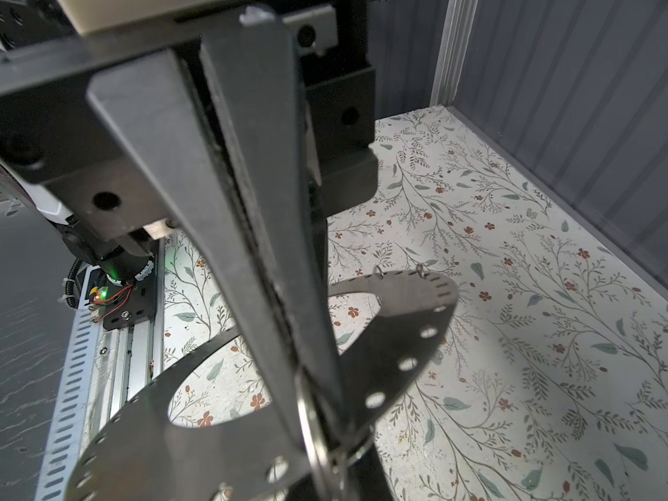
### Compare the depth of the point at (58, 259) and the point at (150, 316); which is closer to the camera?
point at (150, 316)

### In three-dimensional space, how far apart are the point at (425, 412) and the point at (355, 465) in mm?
343

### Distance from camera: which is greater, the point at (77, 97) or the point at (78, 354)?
point at (78, 354)

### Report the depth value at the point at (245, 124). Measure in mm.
60

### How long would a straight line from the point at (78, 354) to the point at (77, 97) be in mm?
502

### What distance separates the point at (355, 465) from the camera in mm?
66

